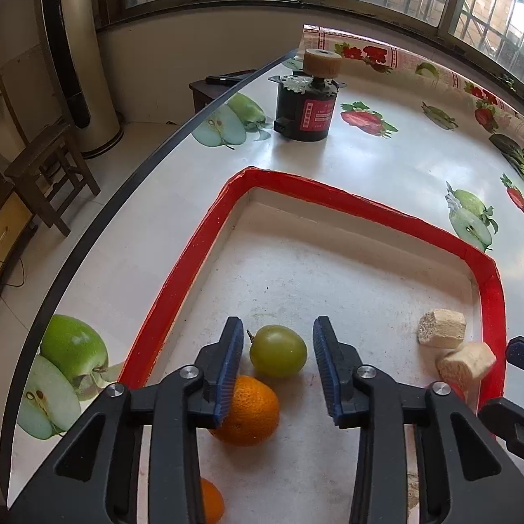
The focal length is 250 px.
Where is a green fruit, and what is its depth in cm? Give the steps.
Position in the image: (277, 353)
Endpoints: (251, 346), (307, 356)
Size in the image = sqrt((307 - 251)**2 + (356 - 346)**2) = 57 px
Real size ~ 2.7 cm
Distance from the camera = focal length * real size / size in the image = 250 * 2.7 / 57 = 11.8 cm
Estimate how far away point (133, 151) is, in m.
1.377
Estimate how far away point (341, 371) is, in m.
0.079
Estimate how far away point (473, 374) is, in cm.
10.1
